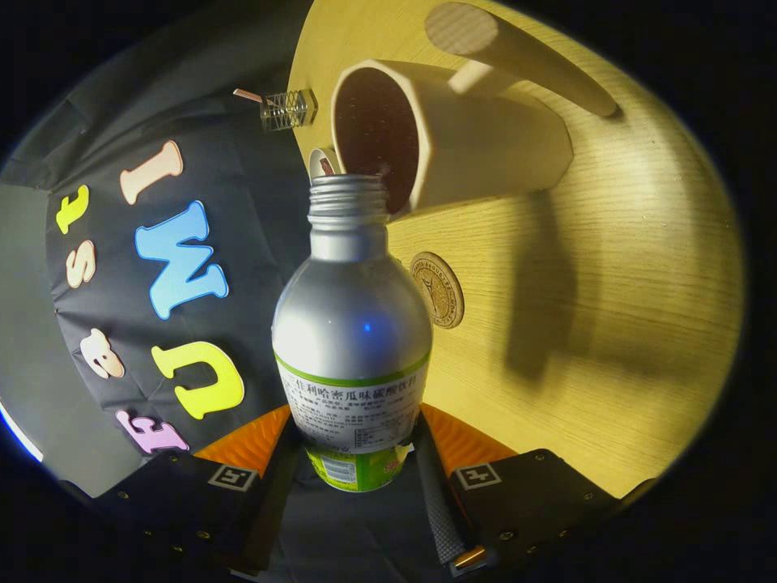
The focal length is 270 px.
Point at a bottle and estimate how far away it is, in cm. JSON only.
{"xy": [352, 330], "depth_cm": 7.8}
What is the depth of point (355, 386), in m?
0.082
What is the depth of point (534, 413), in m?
0.196
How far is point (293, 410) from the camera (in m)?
0.105
